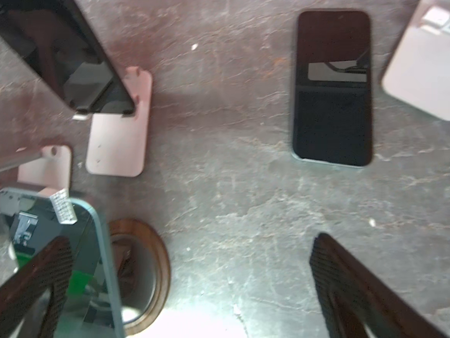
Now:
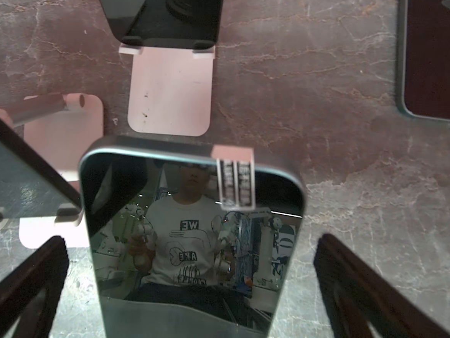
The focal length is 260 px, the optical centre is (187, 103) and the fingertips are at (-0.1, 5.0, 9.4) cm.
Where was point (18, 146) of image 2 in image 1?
out of view
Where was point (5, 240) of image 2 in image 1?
[1, 253]
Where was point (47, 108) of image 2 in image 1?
[25, 158]
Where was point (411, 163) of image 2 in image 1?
[301, 199]
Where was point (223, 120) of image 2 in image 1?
[155, 163]
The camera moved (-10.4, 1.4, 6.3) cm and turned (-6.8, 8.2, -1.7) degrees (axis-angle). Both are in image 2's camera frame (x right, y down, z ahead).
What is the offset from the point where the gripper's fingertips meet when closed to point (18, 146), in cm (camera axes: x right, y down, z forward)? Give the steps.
Match in image 1: out of view, so can't triangulate
Estimated depth ~ 10.4 cm
Right of the camera = (x - centre x) * depth / focal length = (18 - 187) * 10.4 / 260 = -6.8 cm
Down from the camera = (y - centre y) * depth / focal length = (146 - 103) * 10.4 / 260 = 1.7 cm
Offset = (right, down, depth) - fingertips = (-6.8, 1.7, 10.4) - (-0.1, 5.0, 9.4) = (-6.7, -3.3, 1.0) cm
If I closed now, would that point be between the fingertips? no
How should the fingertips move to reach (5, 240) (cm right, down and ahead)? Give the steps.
Match in image 1: (1, 253)
Lens distortion: small
With the camera's turn undone = (1, 253) rotated by (6.8, -8.2, 1.7) degrees = (-52, 223)
Disparity in x = -52 - 5 = -57 px
Pixels from centre = -52 - 187 = -239 px
Depth = (focal length * move right - pixels from centre * move ahead) / disparity = (260 * (-10.4) - (-239) * 6.3) / (-57) = (-2704 - (-1505.7)) / (-57) = -1198.3 / (-57) = 21.0 cm
Right of the camera ~ -14.8 cm
Down from the camera ~ 10.4 cm
Offset = (right, down, depth) - fingertips = (-14.8, 10.4, 21.0) - (-0.1, 5.0, 9.4) = (-14.7, 5.4, 11.6) cm
If I closed now, would that point be between the fingertips? no
